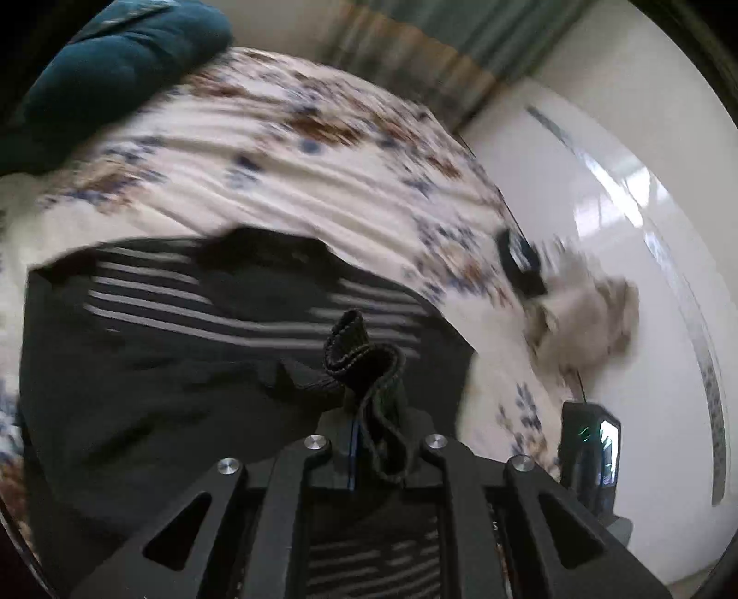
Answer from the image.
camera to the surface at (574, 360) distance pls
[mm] 487
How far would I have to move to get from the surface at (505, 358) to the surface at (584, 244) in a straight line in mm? 462
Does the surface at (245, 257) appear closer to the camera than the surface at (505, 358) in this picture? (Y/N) Y.
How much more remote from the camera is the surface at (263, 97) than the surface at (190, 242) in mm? 194
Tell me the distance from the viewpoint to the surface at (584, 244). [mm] 588
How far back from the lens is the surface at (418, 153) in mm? 610
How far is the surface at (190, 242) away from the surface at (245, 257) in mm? 69
